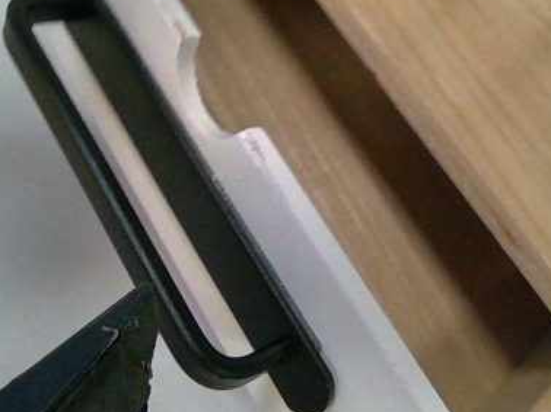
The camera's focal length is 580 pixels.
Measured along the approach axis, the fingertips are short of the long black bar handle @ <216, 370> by 4.1 centimetres.
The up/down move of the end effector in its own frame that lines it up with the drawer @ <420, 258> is 11.8 centimetres down.
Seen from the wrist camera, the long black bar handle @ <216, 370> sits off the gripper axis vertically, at 6.6 centimetres down.
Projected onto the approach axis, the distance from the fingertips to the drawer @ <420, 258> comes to 15.9 centimetres.
